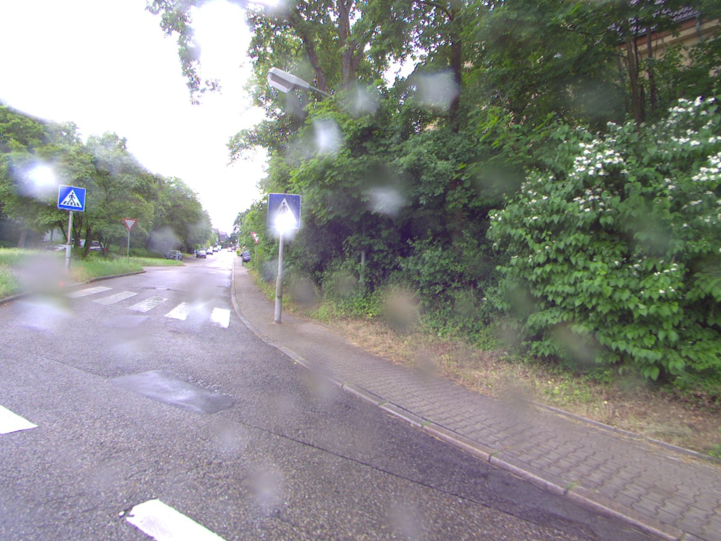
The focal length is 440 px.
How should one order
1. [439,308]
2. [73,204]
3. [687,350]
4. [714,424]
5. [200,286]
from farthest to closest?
[200,286]
[73,204]
[439,308]
[687,350]
[714,424]

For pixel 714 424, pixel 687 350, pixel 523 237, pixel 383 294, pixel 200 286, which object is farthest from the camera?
pixel 200 286

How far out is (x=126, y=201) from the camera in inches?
796

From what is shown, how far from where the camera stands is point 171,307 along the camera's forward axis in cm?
1233

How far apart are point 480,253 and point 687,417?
13.9ft

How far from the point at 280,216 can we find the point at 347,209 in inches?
67.5

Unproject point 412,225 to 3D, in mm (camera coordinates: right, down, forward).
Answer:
(1349, -1116, 11640)

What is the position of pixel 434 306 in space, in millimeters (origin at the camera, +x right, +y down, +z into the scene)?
(1614, 759, 9793)

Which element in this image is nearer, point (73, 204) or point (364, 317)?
point (364, 317)

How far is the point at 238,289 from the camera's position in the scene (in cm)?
2154

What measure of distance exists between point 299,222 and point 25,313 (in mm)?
6106

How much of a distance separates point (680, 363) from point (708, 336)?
64cm

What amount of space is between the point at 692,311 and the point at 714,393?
95 cm

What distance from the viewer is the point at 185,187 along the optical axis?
2614 inches

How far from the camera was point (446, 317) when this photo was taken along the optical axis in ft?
29.8

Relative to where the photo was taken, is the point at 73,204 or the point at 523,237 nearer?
the point at 523,237

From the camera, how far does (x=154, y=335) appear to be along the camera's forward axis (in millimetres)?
8069

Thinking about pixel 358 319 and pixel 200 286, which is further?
pixel 200 286

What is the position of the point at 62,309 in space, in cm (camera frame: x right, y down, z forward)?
(-666, 84, 977)

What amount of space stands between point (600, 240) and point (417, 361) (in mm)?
3386

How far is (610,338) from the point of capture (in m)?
5.94

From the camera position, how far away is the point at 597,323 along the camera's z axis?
594 centimetres

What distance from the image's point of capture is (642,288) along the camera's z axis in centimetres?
557
